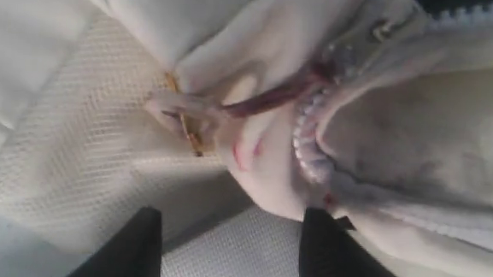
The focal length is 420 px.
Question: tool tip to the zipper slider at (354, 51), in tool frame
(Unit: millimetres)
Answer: right by 28 / up by 53 / back by 3

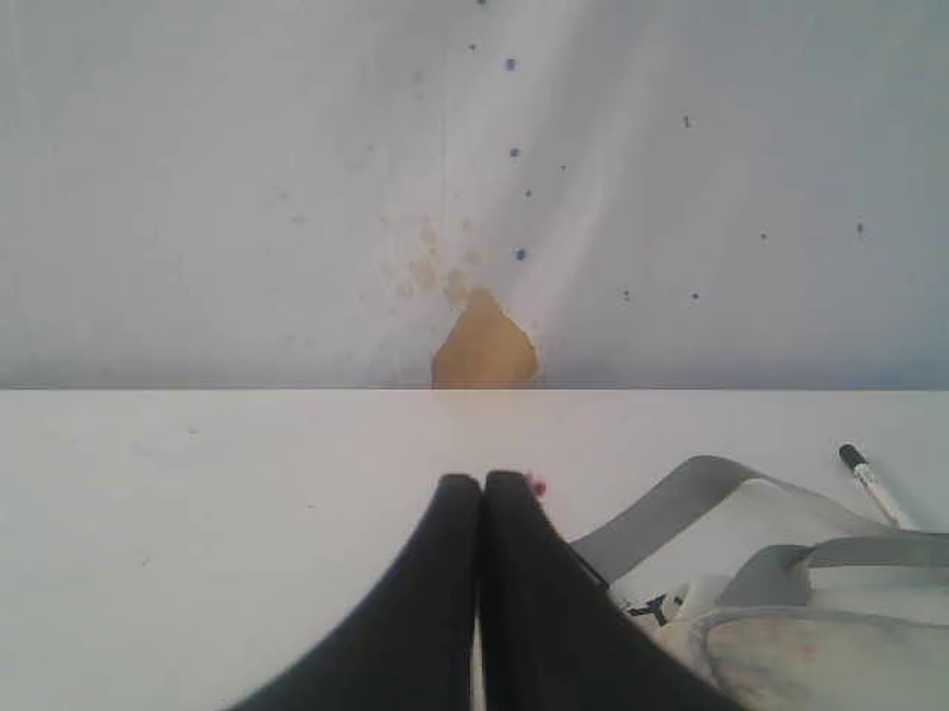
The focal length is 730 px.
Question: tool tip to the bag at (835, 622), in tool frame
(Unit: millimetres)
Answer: right by 145 / down by 147 / forward by 137

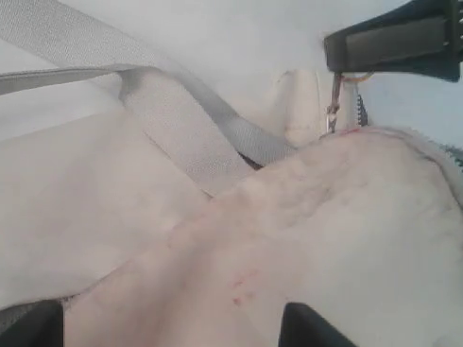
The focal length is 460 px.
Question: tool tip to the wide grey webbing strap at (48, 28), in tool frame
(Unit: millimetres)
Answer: left by 84 / up by 73 / forward by 240

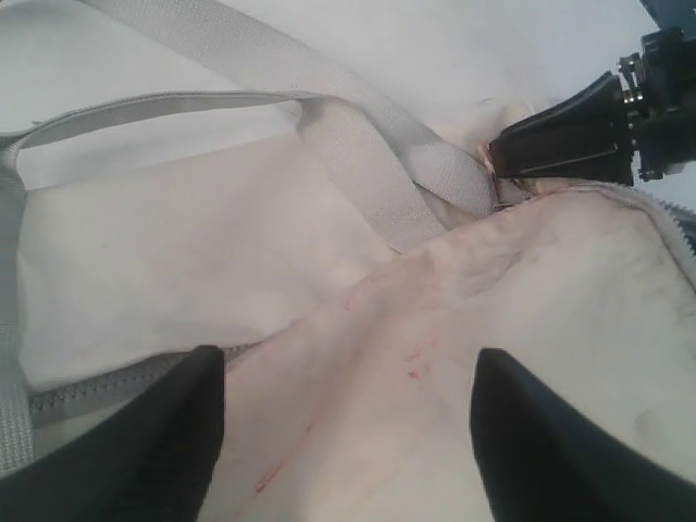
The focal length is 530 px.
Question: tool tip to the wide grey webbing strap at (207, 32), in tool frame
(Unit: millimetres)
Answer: left by 85 / up by 73 / forward by 243

